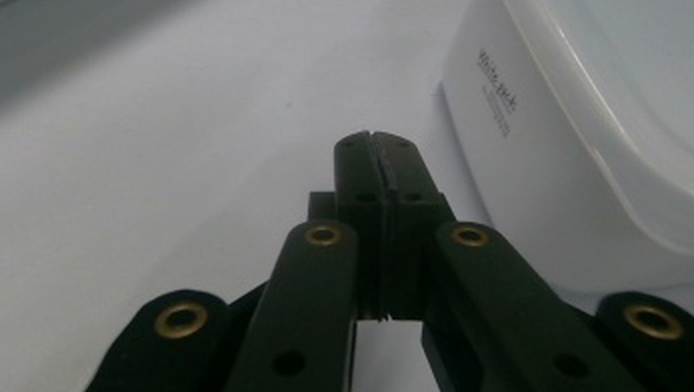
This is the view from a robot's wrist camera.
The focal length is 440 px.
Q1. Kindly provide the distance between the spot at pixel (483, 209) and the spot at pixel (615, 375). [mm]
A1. 103

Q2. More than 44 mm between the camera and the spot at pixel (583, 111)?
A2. Yes

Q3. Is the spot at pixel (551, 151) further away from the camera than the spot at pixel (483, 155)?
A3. No

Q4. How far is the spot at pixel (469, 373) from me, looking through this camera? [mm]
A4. 68

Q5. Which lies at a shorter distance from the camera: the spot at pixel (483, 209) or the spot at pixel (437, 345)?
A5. spot at pixel (437, 345)

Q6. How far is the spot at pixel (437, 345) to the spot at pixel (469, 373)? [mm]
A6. 11

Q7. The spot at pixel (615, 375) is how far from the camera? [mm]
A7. 51

